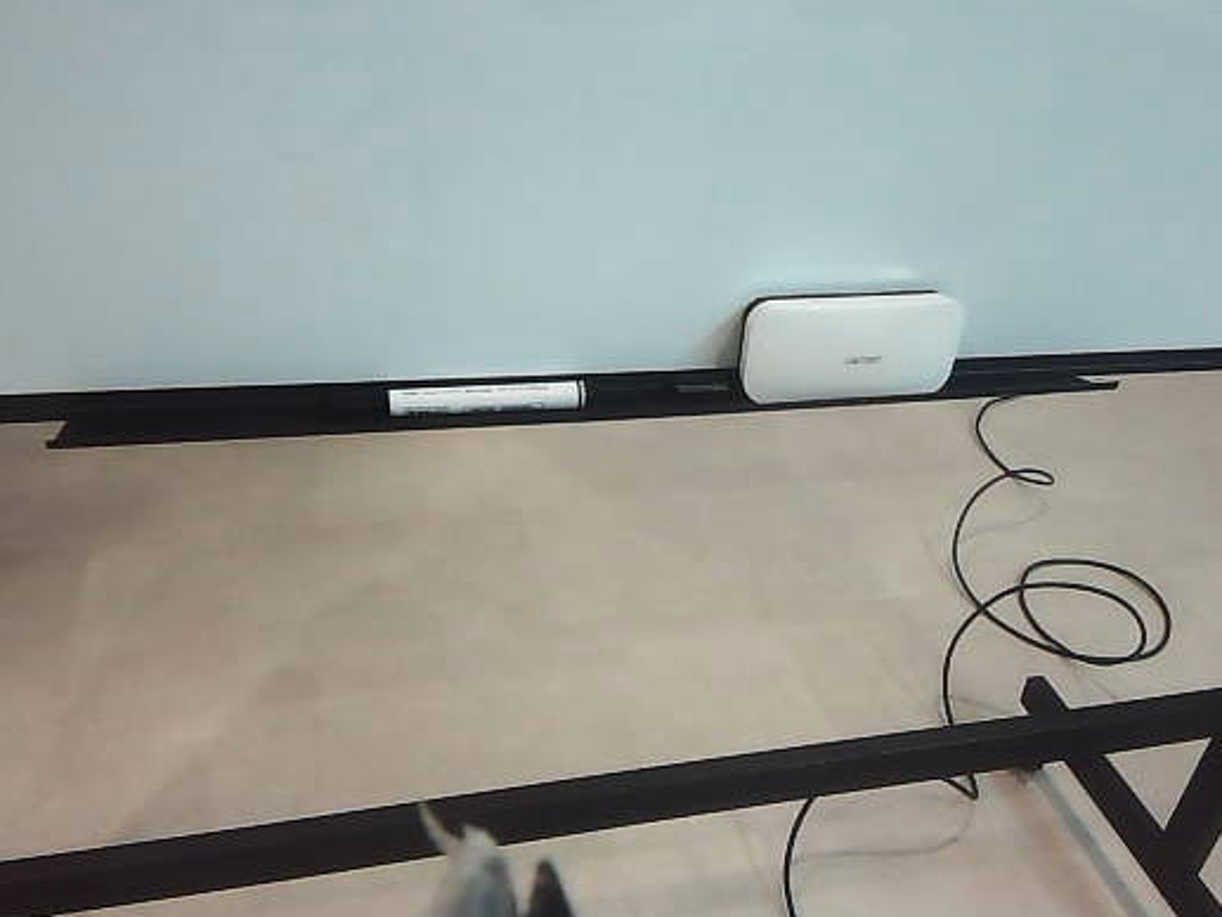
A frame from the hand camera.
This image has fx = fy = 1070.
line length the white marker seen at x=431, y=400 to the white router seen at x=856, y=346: 24.3 cm.
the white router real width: 5.9 cm.
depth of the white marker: 58.9 cm.
